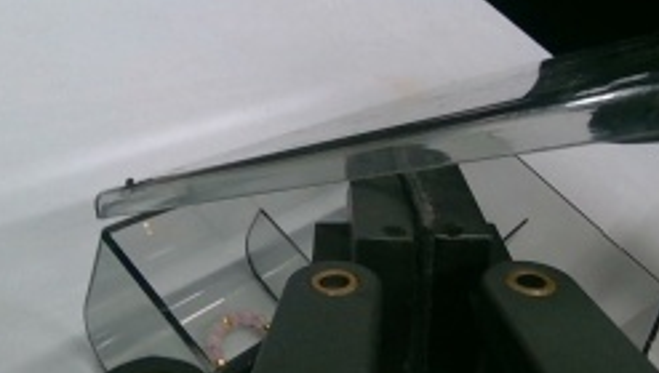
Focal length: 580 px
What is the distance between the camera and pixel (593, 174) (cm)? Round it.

Roughly 39 cm.

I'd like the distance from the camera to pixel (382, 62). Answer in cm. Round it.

Roughly 37 cm.

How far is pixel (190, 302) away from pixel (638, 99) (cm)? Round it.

Roughly 15 cm.

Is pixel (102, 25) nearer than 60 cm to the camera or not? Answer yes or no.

Yes.

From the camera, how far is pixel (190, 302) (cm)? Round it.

Roughly 19 cm.

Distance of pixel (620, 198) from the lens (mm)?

Roughly 380 mm.

